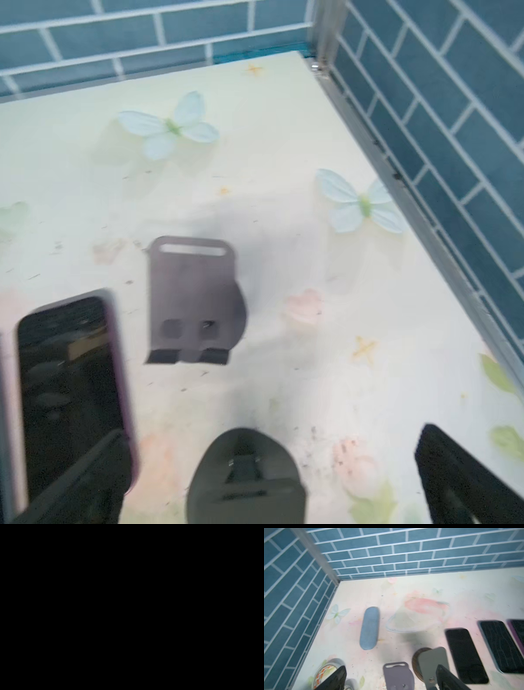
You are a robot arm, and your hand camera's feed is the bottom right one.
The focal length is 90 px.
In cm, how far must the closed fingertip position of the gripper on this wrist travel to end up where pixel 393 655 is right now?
22.9

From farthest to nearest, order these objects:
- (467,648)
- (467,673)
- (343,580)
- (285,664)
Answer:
(343,580) → (285,664) → (467,648) → (467,673)

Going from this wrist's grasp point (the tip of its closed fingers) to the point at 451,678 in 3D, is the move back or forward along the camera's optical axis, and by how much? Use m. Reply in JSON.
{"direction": "back", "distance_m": 0.023}

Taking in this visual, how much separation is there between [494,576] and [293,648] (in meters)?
0.903

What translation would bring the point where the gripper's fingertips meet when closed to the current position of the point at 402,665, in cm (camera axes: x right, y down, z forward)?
(2.7, 4.8, 10.2)

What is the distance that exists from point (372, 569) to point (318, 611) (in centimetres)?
35.5

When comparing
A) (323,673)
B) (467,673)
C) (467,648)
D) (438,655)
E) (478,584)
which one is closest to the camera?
(438,655)

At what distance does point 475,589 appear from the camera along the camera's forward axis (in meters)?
0.390

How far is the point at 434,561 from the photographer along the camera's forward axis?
454 millimetres

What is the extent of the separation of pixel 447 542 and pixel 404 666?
48.7cm

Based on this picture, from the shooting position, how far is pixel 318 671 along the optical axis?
297mm

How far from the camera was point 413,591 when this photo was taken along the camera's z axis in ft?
1.418

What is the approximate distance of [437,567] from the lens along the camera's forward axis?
47.9cm

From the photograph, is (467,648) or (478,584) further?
(478,584)

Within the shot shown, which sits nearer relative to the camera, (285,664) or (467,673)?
(467,673)

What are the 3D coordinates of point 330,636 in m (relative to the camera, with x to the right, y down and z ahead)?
(-0.253, 0.078, 0.381)

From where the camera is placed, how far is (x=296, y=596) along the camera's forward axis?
0.377m

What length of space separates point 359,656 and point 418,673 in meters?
0.202

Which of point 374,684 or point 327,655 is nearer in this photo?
point 374,684

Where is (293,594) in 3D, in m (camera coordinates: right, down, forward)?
(-0.390, -0.084, 0.365)

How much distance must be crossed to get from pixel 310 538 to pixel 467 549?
0.699m

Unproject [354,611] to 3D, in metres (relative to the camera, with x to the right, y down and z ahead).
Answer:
(-0.168, -0.024, 0.428)

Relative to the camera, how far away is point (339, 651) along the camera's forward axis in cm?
34.5

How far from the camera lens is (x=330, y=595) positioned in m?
0.550

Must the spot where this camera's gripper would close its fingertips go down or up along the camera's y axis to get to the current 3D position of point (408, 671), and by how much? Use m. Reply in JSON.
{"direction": "down", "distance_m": 0.058}

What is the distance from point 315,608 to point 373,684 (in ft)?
1.445

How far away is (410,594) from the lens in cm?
42.6
